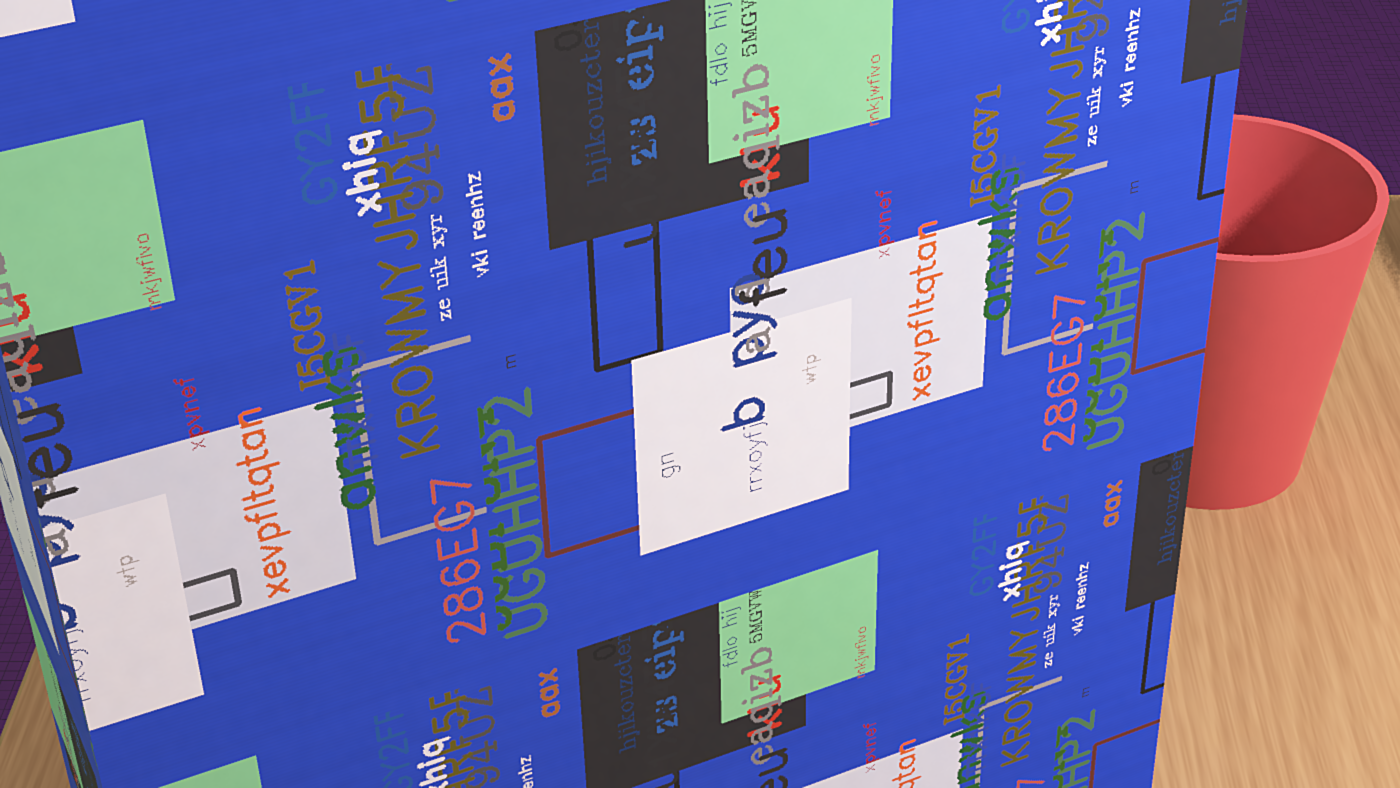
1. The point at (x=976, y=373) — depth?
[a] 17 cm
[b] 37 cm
[b]
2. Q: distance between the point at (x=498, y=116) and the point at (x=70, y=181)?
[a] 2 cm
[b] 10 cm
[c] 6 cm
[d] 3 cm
[c]
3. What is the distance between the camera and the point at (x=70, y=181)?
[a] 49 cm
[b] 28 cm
[b]
